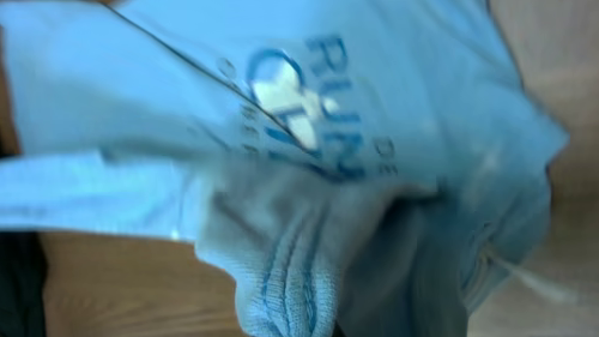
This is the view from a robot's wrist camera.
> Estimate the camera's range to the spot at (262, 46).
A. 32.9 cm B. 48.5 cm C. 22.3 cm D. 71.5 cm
A
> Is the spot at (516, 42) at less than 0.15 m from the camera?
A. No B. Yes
A
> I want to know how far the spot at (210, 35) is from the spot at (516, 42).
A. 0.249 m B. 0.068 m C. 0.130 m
A
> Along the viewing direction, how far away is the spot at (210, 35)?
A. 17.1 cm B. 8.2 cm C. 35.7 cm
C
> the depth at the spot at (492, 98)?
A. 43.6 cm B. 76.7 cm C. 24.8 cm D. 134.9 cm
C
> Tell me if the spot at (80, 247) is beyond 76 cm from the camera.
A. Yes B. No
B
